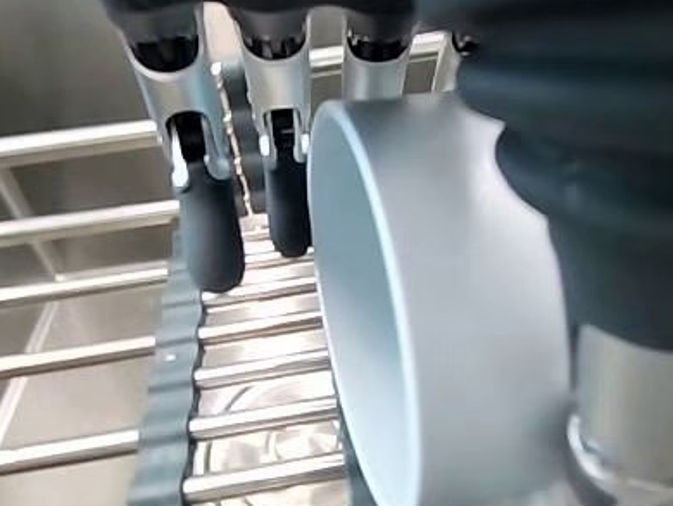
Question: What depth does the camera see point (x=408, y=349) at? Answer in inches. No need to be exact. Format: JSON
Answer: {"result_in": 3}

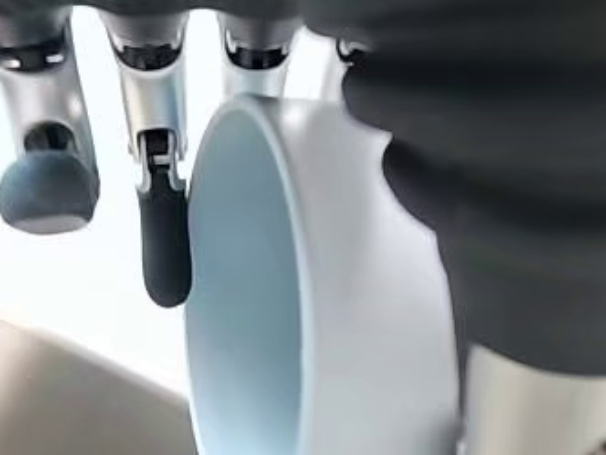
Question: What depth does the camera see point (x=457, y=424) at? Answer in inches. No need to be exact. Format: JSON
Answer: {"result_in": 4}

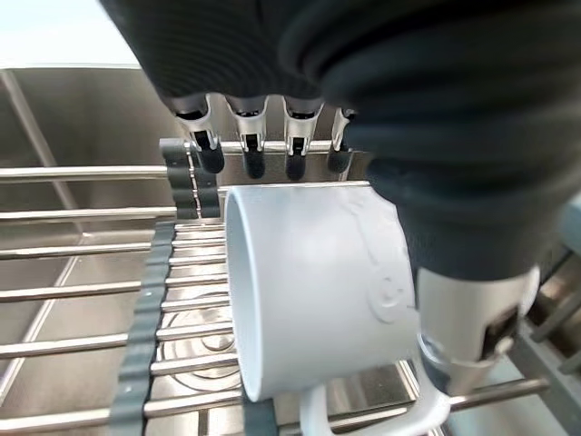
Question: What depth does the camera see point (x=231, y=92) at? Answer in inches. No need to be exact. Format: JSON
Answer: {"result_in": 3}

